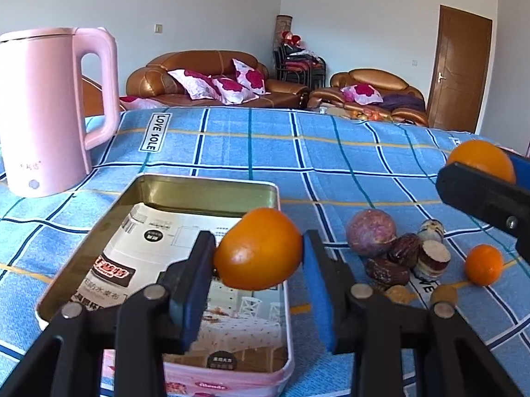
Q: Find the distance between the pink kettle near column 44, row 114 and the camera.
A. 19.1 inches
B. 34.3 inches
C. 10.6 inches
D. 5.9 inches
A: C. 10.6 inches
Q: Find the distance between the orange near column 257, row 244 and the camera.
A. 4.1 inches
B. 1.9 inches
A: A. 4.1 inches
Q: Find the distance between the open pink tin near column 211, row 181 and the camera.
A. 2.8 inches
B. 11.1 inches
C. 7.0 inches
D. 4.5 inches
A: B. 11.1 inches
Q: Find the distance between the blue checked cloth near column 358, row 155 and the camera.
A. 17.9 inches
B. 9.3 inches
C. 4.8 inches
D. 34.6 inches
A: A. 17.9 inches
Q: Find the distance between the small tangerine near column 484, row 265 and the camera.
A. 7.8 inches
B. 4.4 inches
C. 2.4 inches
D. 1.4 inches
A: A. 7.8 inches
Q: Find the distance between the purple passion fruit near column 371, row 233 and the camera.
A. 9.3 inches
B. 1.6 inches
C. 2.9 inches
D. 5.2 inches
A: A. 9.3 inches
